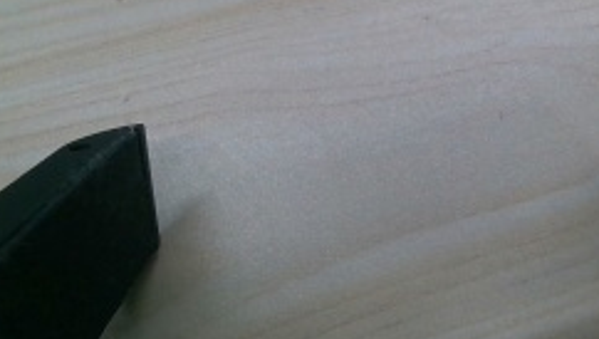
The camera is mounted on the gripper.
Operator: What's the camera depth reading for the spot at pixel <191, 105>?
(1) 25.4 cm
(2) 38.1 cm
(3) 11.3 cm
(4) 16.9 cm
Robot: (3)
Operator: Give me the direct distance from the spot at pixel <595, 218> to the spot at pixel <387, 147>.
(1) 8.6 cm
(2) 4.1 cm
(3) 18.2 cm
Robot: (2)
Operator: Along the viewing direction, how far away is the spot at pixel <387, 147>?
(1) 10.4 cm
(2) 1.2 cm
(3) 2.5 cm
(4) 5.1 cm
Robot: (1)
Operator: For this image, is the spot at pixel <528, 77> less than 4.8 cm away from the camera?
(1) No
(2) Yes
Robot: (1)
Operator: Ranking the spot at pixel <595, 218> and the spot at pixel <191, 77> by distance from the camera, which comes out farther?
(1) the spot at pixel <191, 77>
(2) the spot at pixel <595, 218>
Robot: (1)
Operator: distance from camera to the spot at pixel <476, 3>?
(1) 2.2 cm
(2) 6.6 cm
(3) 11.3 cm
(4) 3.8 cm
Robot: (3)
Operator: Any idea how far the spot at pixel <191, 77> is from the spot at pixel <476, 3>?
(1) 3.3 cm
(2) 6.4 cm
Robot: (2)
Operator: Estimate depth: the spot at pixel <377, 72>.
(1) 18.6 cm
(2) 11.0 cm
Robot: (2)
